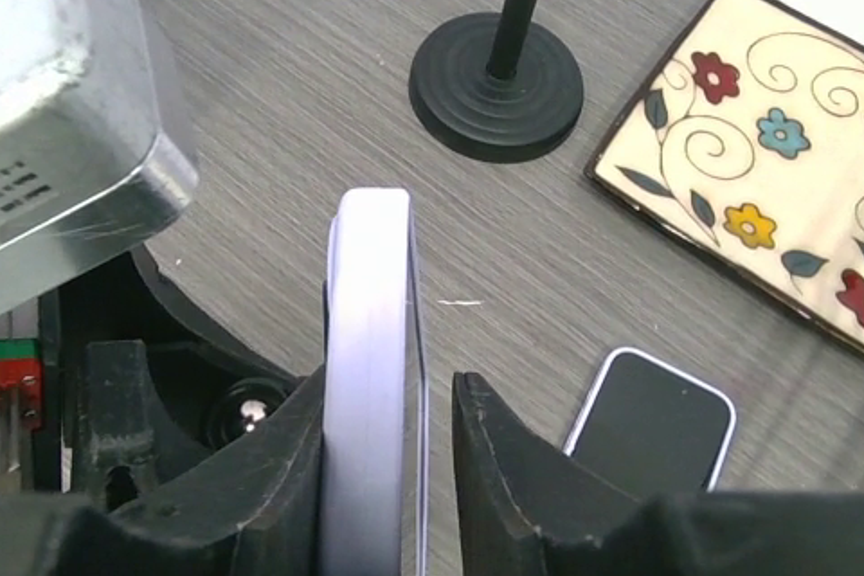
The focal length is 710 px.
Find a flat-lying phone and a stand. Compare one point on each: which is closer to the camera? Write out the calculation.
Flat-lying phone: at (650, 431), depth ≈ 36.8 cm
Stand: at (494, 80), depth ≈ 43.7 cm
Comparison: 36.8 < 43.7
Answer: flat-lying phone
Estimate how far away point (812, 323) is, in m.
0.41
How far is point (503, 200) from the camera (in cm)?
42.6
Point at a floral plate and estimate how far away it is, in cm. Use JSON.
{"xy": [778, 146], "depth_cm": 44.6}
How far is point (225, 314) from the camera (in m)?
0.38
